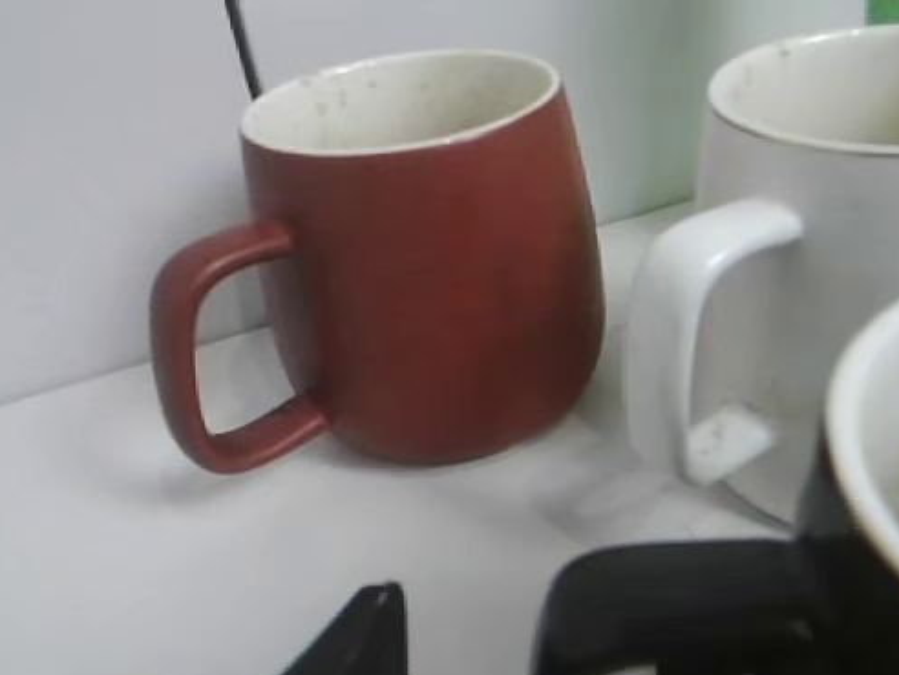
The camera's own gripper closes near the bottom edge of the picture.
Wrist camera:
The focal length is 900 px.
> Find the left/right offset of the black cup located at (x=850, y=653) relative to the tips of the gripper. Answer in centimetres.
2.9cm to the right.
